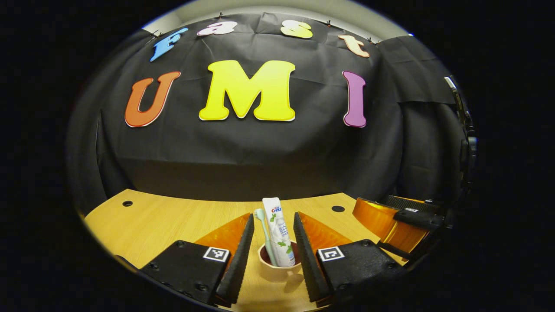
Out of the surface at 305,222 and the surface at 285,212, which one is the farther away?
1) the surface at 285,212 2) the surface at 305,222
Answer:
1
Tell me if the surface at 255,88 is farther away than the surface at 358,227.
1) No 2) Yes
Answer:
2
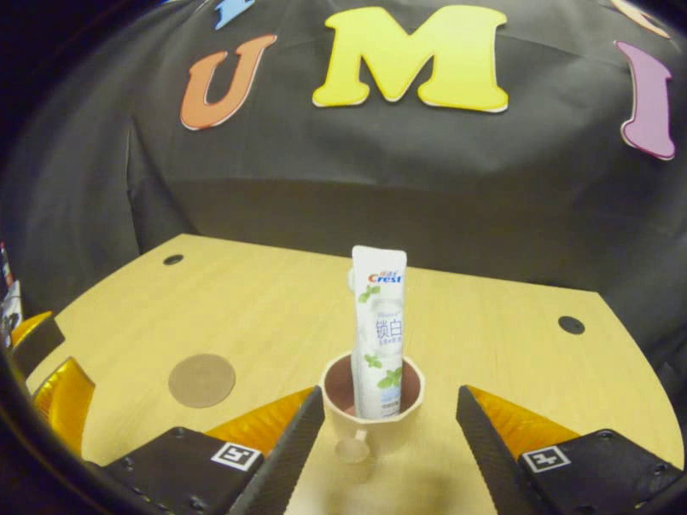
Out of the surface at 525,419 and the surface at 245,224, which one is the farther away?
1) the surface at 245,224 2) the surface at 525,419
Answer:
1
Tell me if the surface at 206,204 is farther away than the surface at 503,255.
1) Yes 2) No
Answer:
1
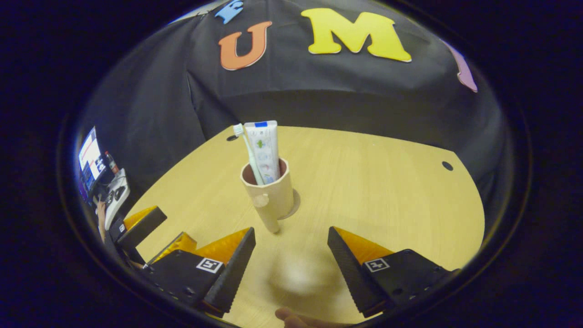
Out of the surface at 372,131 and the surface at 238,252, which one is the farther away?
1) the surface at 238,252 2) the surface at 372,131
Answer:
2
Tell me if the surface at 324,254 is farther away than the surface at 325,117.
1) No 2) Yes
Answer:
1
